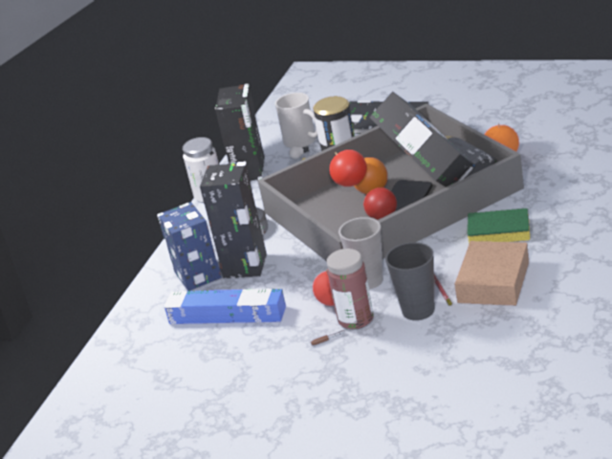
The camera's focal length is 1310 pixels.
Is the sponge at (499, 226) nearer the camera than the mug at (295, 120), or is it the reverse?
sponge
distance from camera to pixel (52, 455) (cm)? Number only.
205
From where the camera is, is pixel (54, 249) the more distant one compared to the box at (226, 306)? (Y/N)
Y
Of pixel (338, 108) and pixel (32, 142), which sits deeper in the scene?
pixel (32, 142)
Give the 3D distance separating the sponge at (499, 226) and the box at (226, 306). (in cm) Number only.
51
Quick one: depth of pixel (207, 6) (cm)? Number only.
598
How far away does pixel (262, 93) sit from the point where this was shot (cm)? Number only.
512
